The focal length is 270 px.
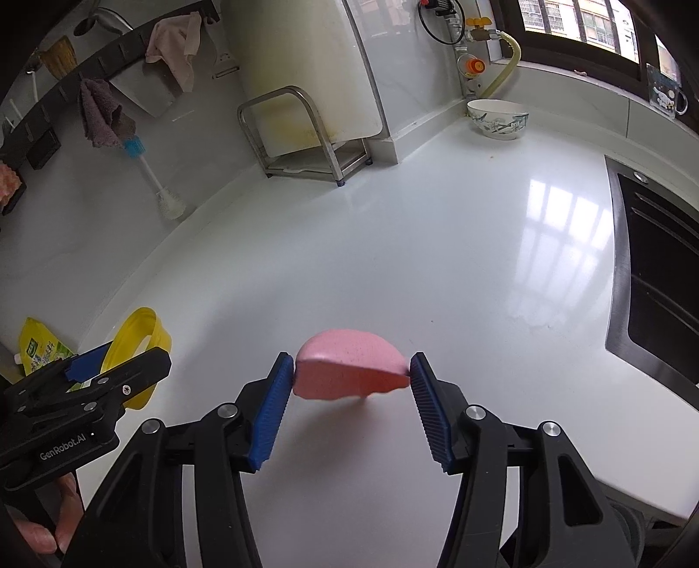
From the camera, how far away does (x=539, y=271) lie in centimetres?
19.5

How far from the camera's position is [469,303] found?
0.659 ft

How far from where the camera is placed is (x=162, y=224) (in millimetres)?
383

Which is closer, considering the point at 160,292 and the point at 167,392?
the point at 167,392

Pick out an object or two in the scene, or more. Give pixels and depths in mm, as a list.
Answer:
- pink bowl (350, 365): 104 mm
- patterned bowl (498, 115): 309 mm

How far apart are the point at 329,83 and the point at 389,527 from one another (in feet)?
1.38

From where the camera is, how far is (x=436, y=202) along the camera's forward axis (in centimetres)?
29.1

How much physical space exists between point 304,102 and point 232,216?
0.24 metres

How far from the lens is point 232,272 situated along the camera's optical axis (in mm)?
319

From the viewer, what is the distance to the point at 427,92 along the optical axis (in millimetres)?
368

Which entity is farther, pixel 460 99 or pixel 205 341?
pixel 460 99

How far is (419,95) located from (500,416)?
48.1 cm

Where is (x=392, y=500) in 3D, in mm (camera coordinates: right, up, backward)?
(26, -126, -131)

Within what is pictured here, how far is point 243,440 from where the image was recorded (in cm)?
6.6

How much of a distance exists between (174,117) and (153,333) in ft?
1.37

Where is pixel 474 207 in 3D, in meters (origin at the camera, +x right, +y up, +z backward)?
(0.139, 0.102, -0.268)

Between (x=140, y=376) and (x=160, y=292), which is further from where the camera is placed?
(x=160, y=292)

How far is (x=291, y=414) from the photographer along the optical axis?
186mm
